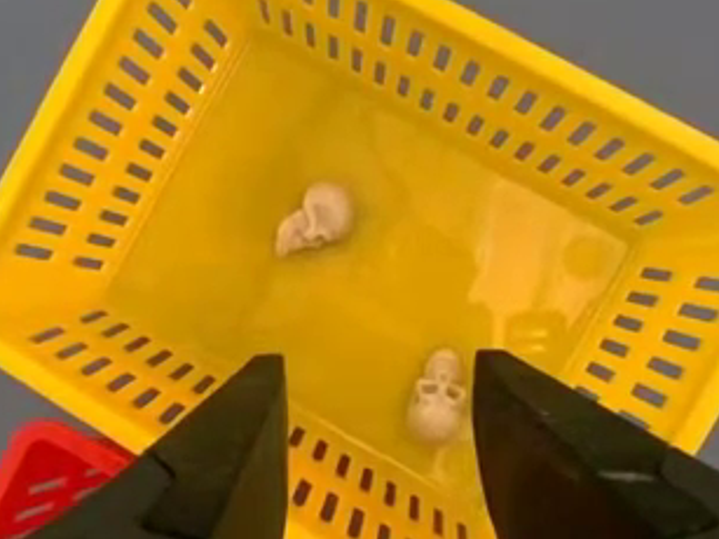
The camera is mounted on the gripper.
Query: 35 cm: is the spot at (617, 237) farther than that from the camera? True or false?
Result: false
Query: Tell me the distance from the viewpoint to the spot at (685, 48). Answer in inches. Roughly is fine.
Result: ~9 in
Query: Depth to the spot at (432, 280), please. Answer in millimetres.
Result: ~213 mm
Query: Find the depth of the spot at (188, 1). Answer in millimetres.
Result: ~200 mm
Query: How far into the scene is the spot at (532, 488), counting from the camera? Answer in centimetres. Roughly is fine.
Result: ~8 cm
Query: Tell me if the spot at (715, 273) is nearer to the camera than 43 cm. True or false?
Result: true
